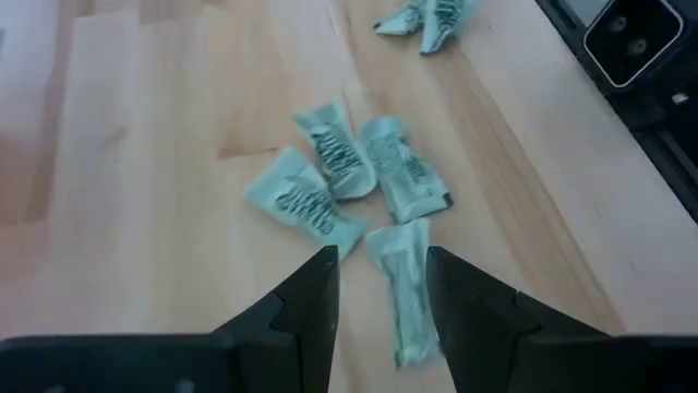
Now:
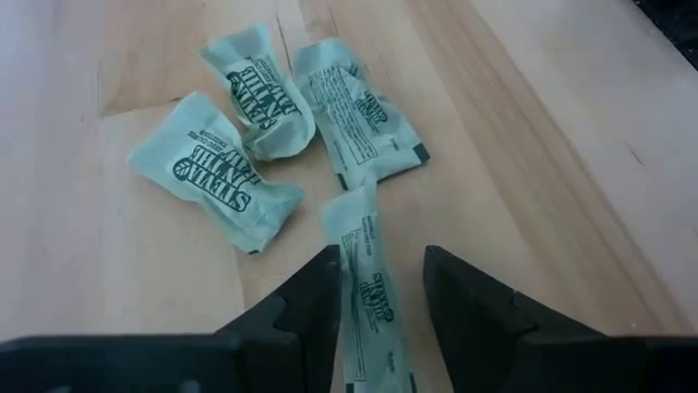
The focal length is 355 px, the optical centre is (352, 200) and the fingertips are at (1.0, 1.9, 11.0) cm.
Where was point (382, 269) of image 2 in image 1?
[422, 279]
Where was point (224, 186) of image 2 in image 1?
[315, 216]
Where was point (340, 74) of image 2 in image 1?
[394, 142]
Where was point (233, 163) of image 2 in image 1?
[320, 200]
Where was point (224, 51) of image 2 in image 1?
[309, 118]
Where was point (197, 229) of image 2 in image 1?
[294, 245]
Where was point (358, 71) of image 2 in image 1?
[406, 140]
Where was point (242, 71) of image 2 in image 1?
[323, 134]
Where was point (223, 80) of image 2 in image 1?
[308, 138]
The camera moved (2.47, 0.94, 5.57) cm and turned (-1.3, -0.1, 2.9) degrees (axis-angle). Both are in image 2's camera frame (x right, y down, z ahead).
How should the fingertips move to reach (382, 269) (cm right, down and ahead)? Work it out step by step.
Same point in image 1: (422, 279)
Lens distortion: small
Without the rotation = (422, 279) rotated by (1.3, 0.1, -2.9) degrees = (426, 267)
Shift in x = 426 - 382 = 44 px
Pixels from centre = 426 - 352 = 74 px
Depth = (focal length * move right - pixels from centre * move ahead) / shift = (355 * 2.47 - 74 * 5.57) / 44 = (876.85 - 412.18) / 44 = 464.67 / 44 = 10.6 cm
Right of the camera = (x - centre x) * depth / focal length = (382 - 352) * 10.6 / 355 = 0.9 cm
Down from the camera = (y - centre y) * depth / focal length = (269 - 200) * 10.6 / 355 = 2.1 cm
Offset = (right, down, depth) - fingertips = (0.9, 2.1, 10.6) - (1.0, 1.9, 11.0) = (-0.1, 0.2, -0.4) cm
If I closed now, would that point be between the fingertips? yes
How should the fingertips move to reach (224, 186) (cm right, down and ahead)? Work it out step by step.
Same point in image 1: (315, 216)
Lens distortion: small
Without the rotation = (315, 216) rotated by (1.3, 0.1, -2.9) degrees = (316, 210)
Shift in x = 316 - 224 = 92 px
Pixels from centre = 316 - 352 = -36 px
Depth = (focal length * move right - pixels from centre * move ahead) / shift = (355 * 2.47 - (-36) * 5.57) / 92 = (876.85 - (-200.52)) / 92 = 1077.37 / 92 = 11.7 cm
Right of the camera = (x - centre x) * depth / focal length = (224 - 352) * 11.7 / 355 = -4.2 cm
Down from the camera = (y - centre y) * depth / focal length = (186 - 200) * 11.7 / 355 = -0.5 cm
Offset = (right, down, depth) - fingertips = (-4.2, -0.5, 11.7) - (1.0, 1.9, 11.0) = (-5.2, -2.4, 0.7) cm
If I closed now, would that point be between the fingertips? no
